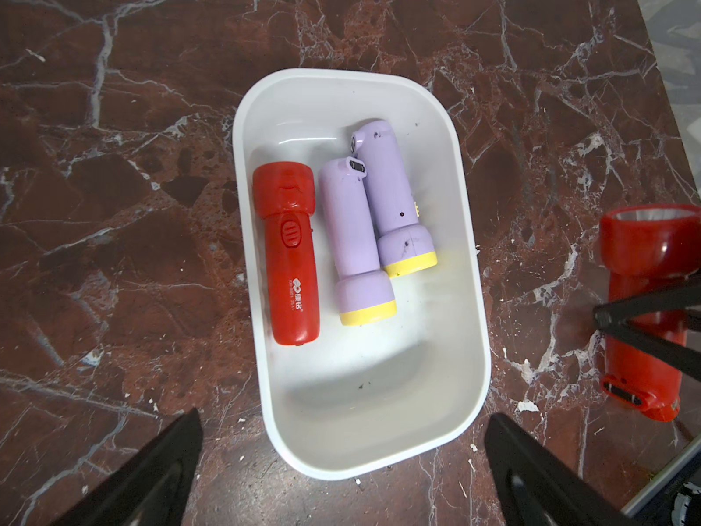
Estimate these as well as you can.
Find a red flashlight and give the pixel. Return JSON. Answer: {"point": [288, 255]}
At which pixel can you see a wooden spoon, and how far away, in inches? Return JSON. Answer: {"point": null, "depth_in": null}
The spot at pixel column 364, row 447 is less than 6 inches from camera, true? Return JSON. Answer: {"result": false}
